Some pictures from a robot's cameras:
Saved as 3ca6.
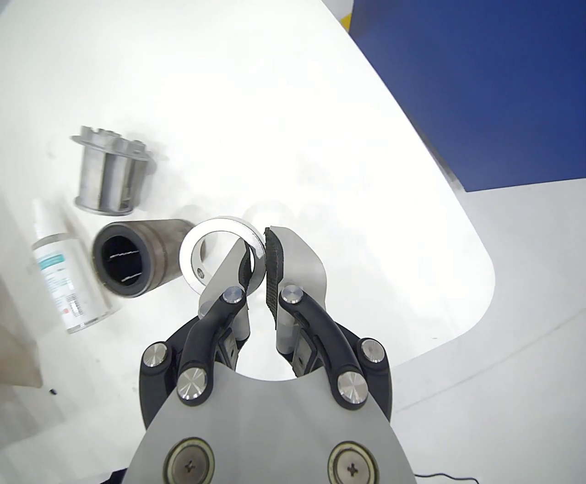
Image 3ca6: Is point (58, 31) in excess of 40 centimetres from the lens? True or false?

false

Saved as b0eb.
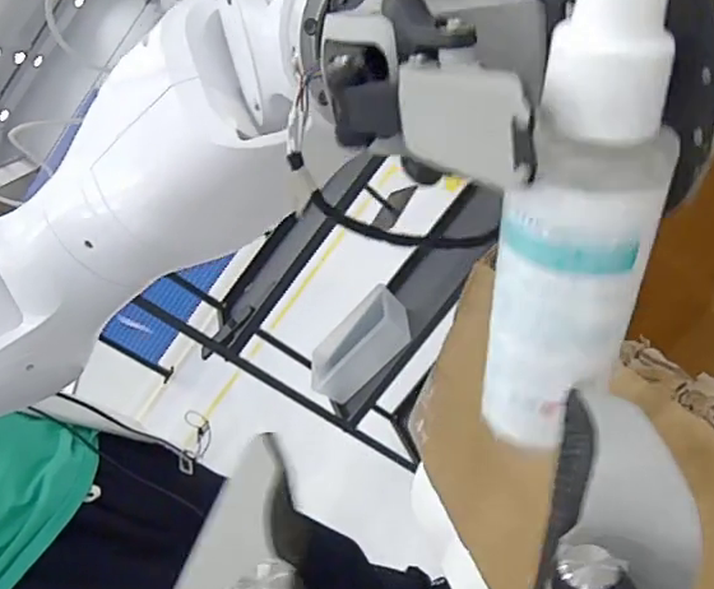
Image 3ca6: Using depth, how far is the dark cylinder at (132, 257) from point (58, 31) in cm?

The distance from the dark cylinder at (132, 257) to point (58, 31) is 28.2 centimetres.

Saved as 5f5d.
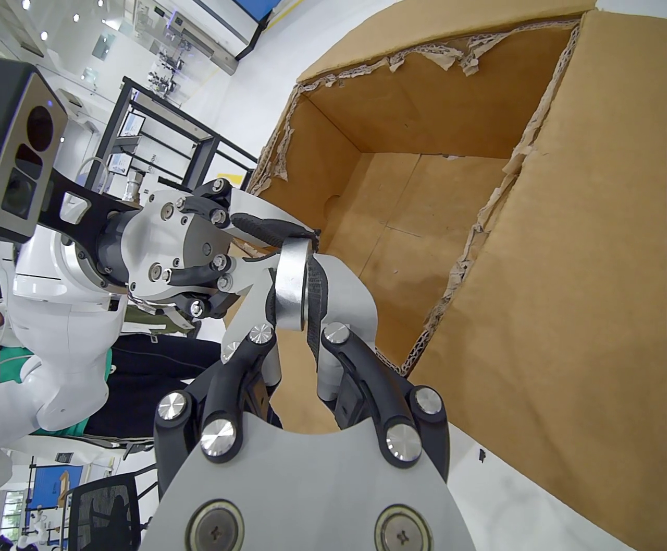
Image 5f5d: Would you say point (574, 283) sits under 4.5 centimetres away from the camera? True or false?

false

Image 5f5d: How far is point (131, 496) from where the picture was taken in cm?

The z-distance from the camera to point (131, 496) is 109.5 centimetres.

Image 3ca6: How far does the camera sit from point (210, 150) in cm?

The picture puts point (210, 150) at a depth of 19.4 centimetres.

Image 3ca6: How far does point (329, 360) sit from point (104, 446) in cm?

The distance separating point (104, 446) and point (329, 360) is roughly 39.4 centimetres.

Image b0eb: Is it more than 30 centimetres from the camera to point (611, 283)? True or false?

false

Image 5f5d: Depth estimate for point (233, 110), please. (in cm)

Looking through the camera, point (233, 110) is about 343.6 centimetres away.

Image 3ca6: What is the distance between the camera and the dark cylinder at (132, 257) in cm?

The distance from the camera to the dark cylinder at (132, 257) is 16.8 centimetres.

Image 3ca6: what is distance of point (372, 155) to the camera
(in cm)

Point (372, 155) has a depth from the camera of 17.1 centimetres.

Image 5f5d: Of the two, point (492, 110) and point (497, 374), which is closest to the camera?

Of point (492, 110) and point (497, 374), nearest the camera position is point (497, 374).

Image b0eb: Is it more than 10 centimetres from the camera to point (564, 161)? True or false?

true

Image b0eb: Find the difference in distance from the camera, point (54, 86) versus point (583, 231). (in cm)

Measured from the camera, point (54, 86) sits behind point (583, 231) by 551.5 centimetres.

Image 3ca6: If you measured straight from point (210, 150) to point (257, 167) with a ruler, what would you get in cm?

Straight-line distance, point (210, 150) to point (257, 167): 4.6 centimetres.

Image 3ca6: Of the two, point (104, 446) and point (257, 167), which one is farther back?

Of the two, point (104, 446) and point (257, 167), the farther is point (104, 446).

